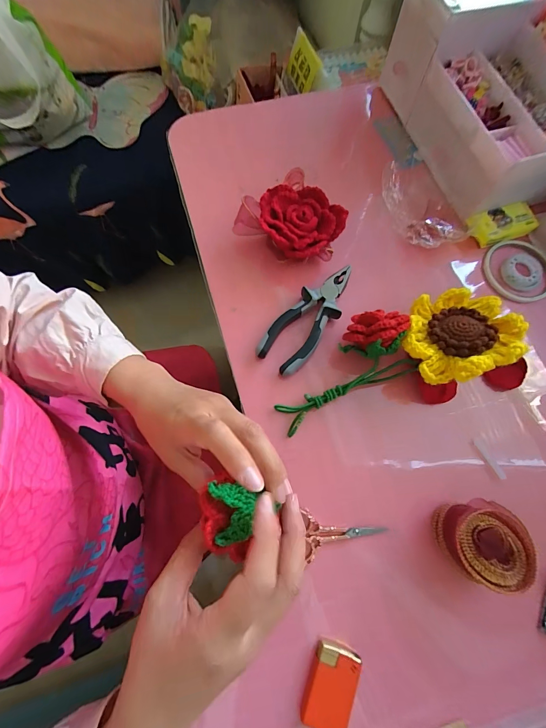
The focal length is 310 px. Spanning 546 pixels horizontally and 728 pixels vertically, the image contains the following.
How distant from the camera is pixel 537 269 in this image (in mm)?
393

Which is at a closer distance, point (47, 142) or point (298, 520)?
point (298, 520)

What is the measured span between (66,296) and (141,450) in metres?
0.274

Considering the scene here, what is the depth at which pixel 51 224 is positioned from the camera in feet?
2.870

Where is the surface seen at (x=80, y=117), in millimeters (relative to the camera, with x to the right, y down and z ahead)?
(-517, -663, 835)

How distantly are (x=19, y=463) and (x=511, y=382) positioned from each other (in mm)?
461

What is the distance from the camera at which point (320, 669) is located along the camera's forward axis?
265mm

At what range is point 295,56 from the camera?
561 millimetres

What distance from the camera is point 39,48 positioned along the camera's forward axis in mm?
651

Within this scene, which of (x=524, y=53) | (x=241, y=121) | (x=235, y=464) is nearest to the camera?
(x=235, y=464)

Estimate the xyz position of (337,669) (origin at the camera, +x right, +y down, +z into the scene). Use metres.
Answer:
(0.055, 0.261, 0.265)

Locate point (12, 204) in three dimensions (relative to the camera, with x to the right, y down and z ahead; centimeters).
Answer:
(-67.5, -41.2, 80.2)

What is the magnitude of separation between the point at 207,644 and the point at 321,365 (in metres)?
0.276

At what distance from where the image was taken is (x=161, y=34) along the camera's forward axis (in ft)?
2.774

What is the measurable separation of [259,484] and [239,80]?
0.779 m

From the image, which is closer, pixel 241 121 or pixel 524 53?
pixel 524 53

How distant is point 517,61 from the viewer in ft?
1.271

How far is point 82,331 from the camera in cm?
28.8

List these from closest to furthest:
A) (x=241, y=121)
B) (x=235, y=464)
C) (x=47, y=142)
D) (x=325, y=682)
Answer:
(x=235, y=464), (x=325, y=682), (x=241, y=121), (x=47, y=142)

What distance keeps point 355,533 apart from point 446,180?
0.441 metres

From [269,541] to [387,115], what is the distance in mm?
583

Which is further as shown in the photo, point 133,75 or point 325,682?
point 133,75

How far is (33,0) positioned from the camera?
0.846 meters
